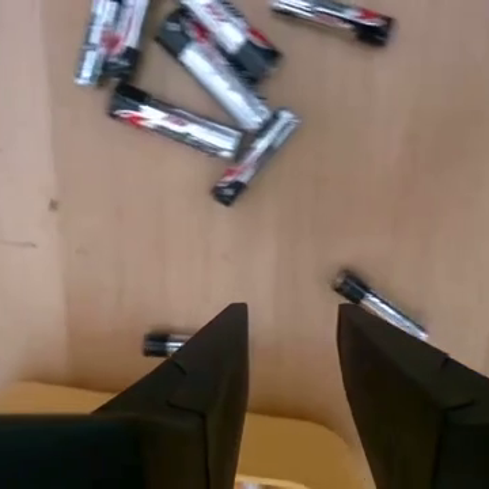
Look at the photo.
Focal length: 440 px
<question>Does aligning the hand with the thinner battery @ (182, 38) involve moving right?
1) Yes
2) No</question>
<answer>2</answer>
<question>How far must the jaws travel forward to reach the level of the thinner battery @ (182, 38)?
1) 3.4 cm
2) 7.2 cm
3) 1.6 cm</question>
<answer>2</answer>
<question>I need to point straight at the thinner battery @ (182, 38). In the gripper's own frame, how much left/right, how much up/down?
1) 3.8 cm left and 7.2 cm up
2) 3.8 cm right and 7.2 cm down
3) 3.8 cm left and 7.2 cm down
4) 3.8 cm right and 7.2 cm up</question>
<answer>1</answer>
